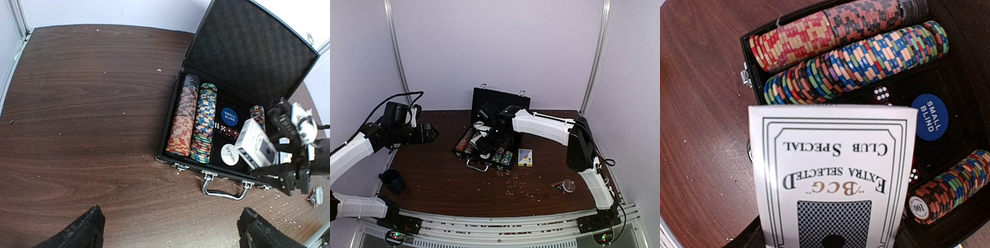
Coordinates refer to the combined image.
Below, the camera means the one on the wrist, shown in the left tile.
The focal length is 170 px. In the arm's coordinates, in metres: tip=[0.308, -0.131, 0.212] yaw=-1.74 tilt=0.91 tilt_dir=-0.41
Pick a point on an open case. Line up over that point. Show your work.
Open case: pixel (248, 51)
Where the gripper would land: (136, 210)
Gap right in the picture: about 0.198 m
Gap up in the picture: about 0.308 m
Picture right, in the arm's axes = (cos(yaw), sin(yaw)) = (cos(-1.74), sin(-1.74)) = (-0.168, -0.986)
Picture up, in the arm's axes = (-sin(yaw), cos(yaw)) = (0.986, -0.168)
Move = gap right * picture right + gap up * picture up = 0.198 * (-0.168, -0.986) + 0.308 * (0.986, -0.168) = (0.270, -0.247) m
Goal = tip + move = (0.308, -0.131) + (0.270, -0.247) = (0.578, -0.378) m
Length of the move = sqrt(0.270^2 + (-0.247)^2) = 0.366 m
Lined up already (within 0.02 m)? 0.366 >= 0.02, so no
